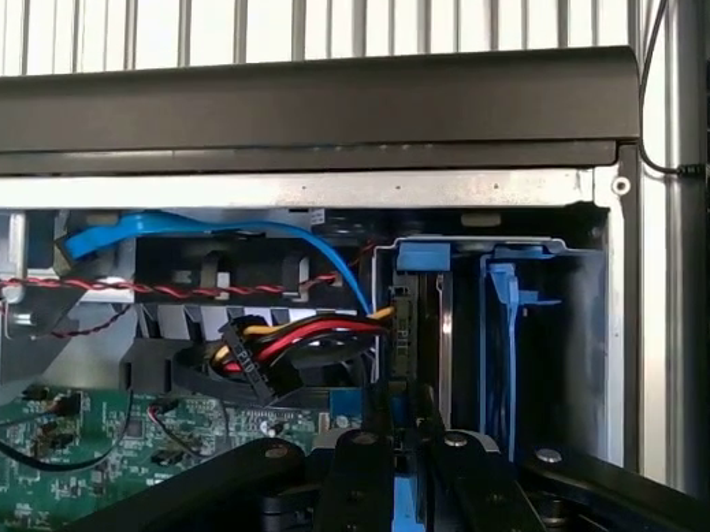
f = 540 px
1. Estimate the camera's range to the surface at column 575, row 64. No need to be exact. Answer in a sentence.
The surface at column 575, row 64 sits about 0.15m away.
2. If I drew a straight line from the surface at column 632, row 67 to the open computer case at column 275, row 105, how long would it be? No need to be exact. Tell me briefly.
0.10m or so.
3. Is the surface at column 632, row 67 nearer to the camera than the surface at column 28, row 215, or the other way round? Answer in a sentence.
The surface at column 632, row 67 is closest.
